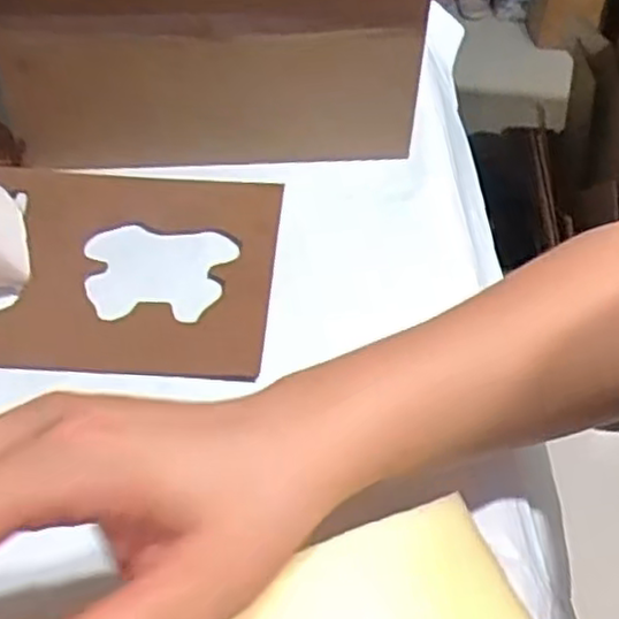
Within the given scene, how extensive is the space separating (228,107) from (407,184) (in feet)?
0.94

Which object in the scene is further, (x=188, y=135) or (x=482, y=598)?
(x=188, y=135)

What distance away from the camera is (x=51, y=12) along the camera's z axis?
1.544 feet

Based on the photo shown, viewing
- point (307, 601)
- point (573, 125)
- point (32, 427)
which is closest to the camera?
point (32, 427)

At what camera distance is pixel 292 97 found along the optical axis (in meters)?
0.52

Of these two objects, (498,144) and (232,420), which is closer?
(232,420)

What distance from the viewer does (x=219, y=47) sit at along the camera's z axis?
1.607 ft

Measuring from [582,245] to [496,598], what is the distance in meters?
0.17

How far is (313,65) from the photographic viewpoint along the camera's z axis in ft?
1.66

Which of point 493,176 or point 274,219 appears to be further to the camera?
point 493,176

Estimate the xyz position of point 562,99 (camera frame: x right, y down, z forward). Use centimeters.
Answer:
(68.7, -57.1, 212.4)

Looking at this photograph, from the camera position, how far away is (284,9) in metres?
0.50

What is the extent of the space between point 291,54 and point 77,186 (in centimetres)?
16.2

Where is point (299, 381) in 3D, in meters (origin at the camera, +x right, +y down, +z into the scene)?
(-0.003, 0.025, 0.289)

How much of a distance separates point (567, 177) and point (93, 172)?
1.00m

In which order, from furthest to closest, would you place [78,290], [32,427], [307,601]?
[78,290] > [307,601] > [32,427]

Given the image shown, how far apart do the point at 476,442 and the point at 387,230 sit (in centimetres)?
52.0

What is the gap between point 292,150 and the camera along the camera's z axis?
55.5cm

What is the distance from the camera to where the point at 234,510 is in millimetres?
227

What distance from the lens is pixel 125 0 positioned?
1.552 feet

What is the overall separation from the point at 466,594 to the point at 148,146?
0.38m

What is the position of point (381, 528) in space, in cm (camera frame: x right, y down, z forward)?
(2.5, 7.7, 28.4)

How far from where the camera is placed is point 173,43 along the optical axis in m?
0.48
